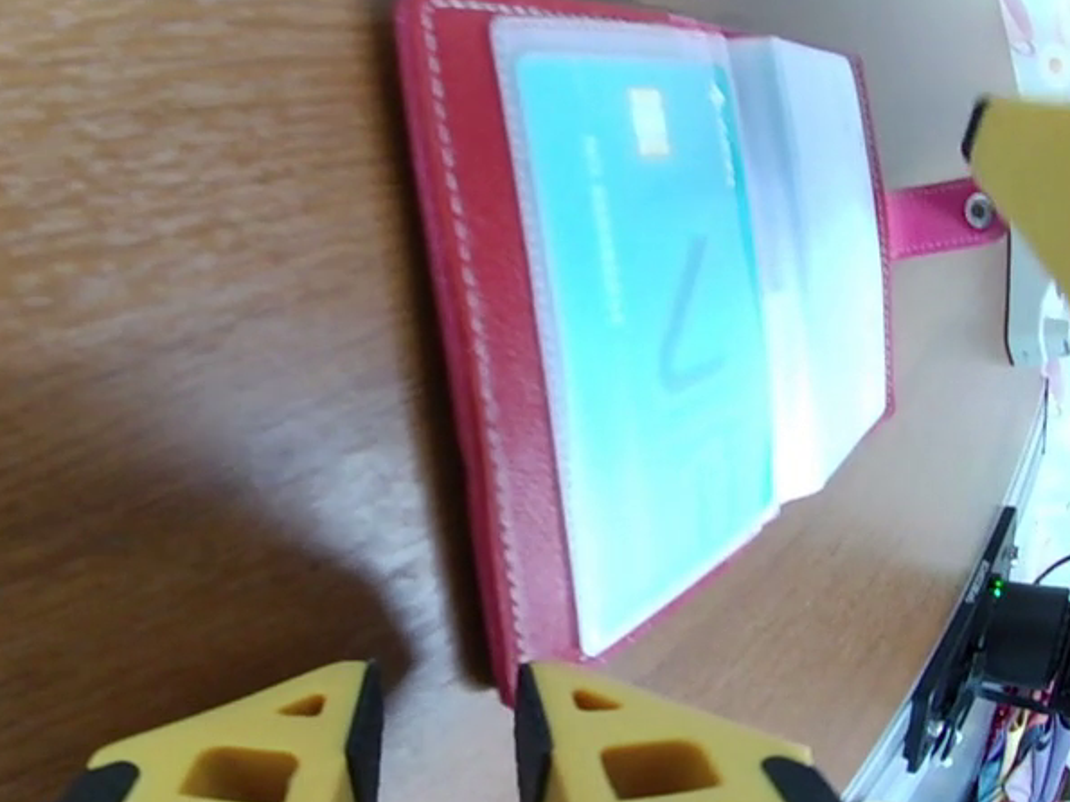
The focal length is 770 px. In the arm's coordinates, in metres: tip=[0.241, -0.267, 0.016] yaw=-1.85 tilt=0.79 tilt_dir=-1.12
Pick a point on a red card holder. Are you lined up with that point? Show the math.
Red card holder: at (819, 261)
Where the gripper would land if it went straight down: (433, 655)
Error right in the image ≈ 0.097 m
Error up in the image ≈ 0.059 m
Image right, in the arm's axes = (cos(yaw), sin(yaw)) = (cos(-1.85), sin(-1.85)) = (-0.276, -0.961)
Image up, in the arm's axes = (-sin(yaw), cos(yaw)) = (0.961, -0.276)
Move = error right × image right + error up × image up = 0.097 × (-0.276, -0.961) + 0.059 × (0.961, -0.276) = (0.030, -0.110) m
New position = tip + move = (0.241, -0.267) + (0.030, -0.110) = (0.271, -0.377) m
Length of the move = √(0.030² + (-0.110)²) = 0.114 m
Lined up (within 0.02 m)? 0.114 ≥ 0.02, so no
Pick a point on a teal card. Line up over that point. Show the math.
Teal card: at (635, 279)
Where the gripper would land if it went straight down: (433, 655)
Error right in the image ≈ 0.031 m
Error up in the image ≈ 0.052 m
Image right, in the arm's axes = (cos(yaw), sin(yaw)) = (cos(-1.85), sin(-1.85)) = (-0.276, -0.961)
Image up, in the arm's axes = (-sin(yaw), cos(yaw)) = (0.961, -0.276)
Move = error right × image right + error up × image up = 0.031 × (-0.276, -0.961) + 0.052 × (0.961, -0.276) = (0.041, -0.044) m
New position = tip + move = (0.241, -0.267) + (0.041, -0.044) = (0.282, -0.311) m
Length of the move = √(0.041² + (-0.044)²) = 0.060 m
Lined up before moving (within 0.02 m)? 0.060 ≥ 0.02, so no
